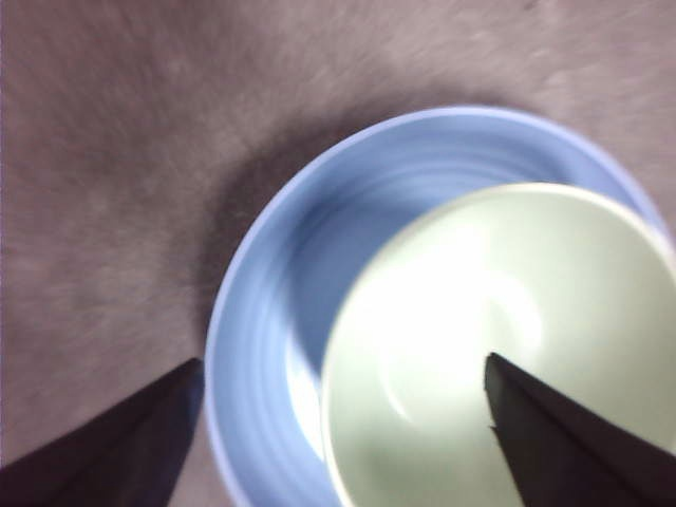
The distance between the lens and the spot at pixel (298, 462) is 19.6 cm.
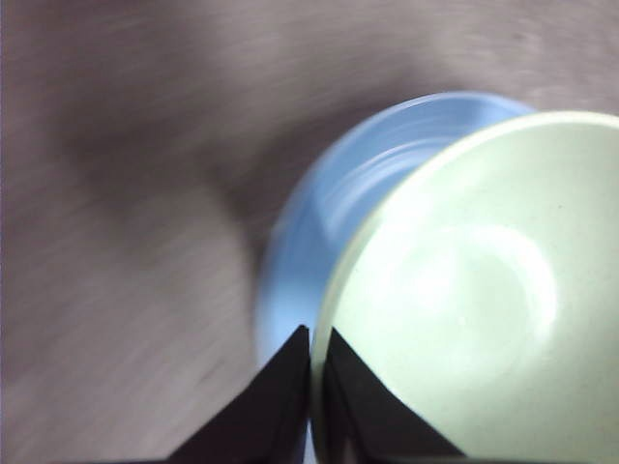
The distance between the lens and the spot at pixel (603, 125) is 11.6 cm.
